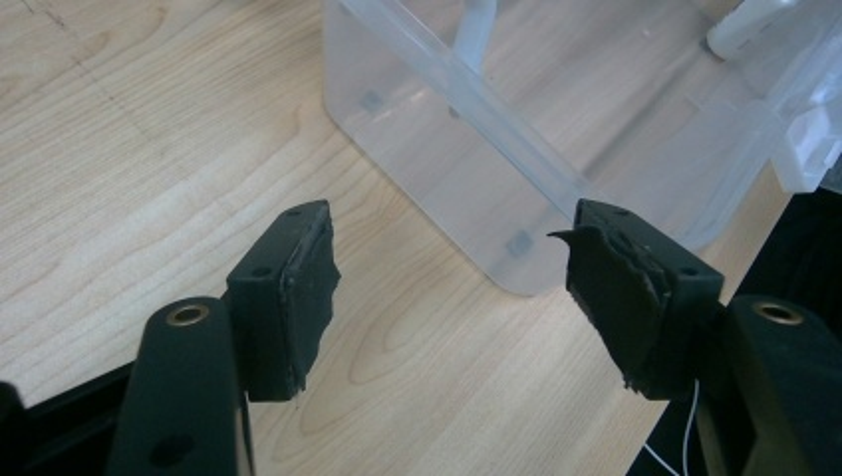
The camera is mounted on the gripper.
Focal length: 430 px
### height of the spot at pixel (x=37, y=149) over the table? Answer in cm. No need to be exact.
It's 0 centimetres up.

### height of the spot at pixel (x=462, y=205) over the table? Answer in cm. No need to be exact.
It's 2 centimetres up.

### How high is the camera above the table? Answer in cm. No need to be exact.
It's 21 centimetres up.

